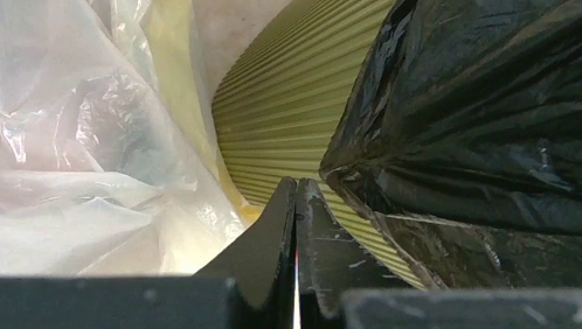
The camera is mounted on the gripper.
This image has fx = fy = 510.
[request] What distance is the spot at [567, 161] from the camera at? A rough figure will do.
[reply] Around 84 millimetres
[request] Work out whether the spot at [552, 296] or the spot at [362, 155] is the more distant one.
[reply] The spot at [362, 155]
[request] How far does the camera sit from the spot at [241, 50]? A rough figure will do.
[reply] Around 343 millimetres
[request] Give me the depth of the spot at [558, 242]. A rough figure will do.
[reply] Around 96 millimetres
[request] Which is the far one, the spot at [320, 253] or the spot at [227, 326]?
[reply] The spot at [320, 253]
[request] I'd like to know the distance between the spot at [567, 161] and the spot at [241, 50]. A rough figure will do.
[reply] Around 282 millimetres
